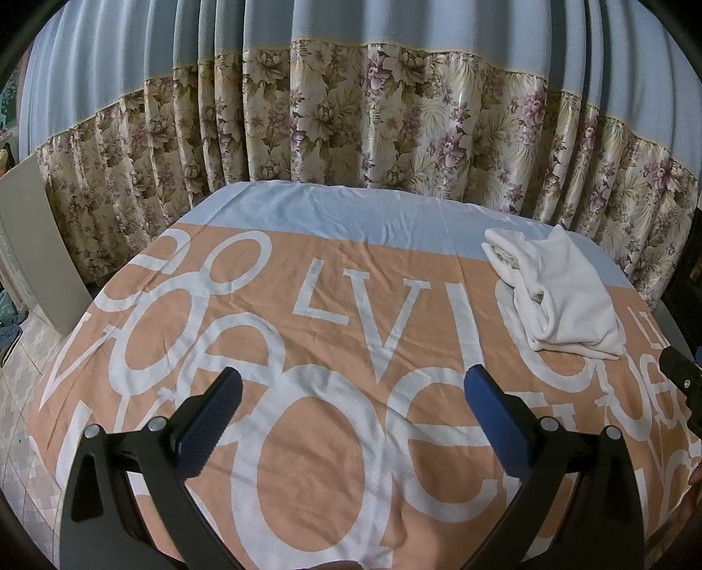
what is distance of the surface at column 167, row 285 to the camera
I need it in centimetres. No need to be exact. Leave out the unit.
31
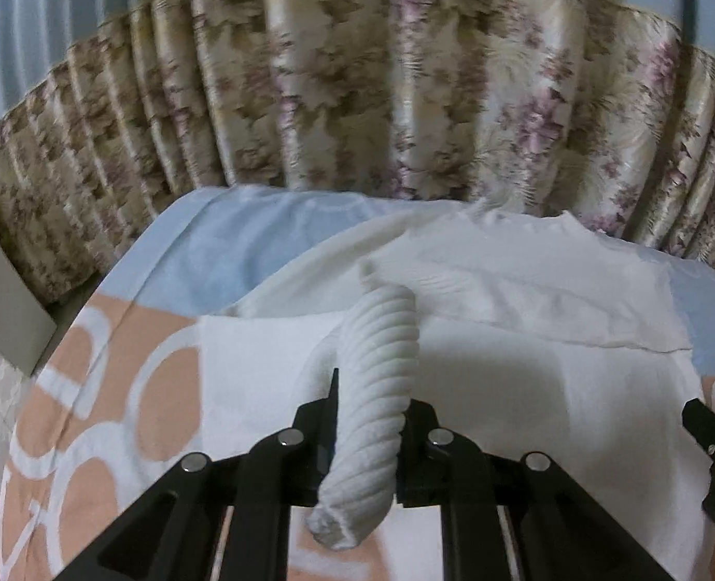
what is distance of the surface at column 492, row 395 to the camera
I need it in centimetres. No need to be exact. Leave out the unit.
22
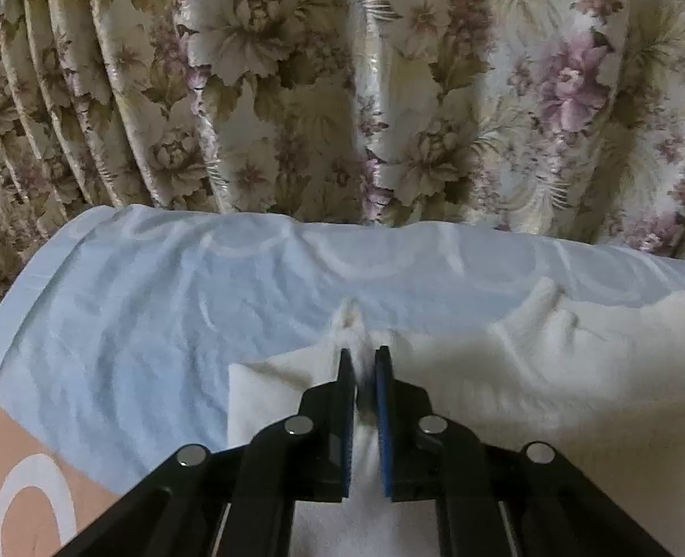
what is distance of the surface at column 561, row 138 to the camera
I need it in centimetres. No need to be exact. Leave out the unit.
31
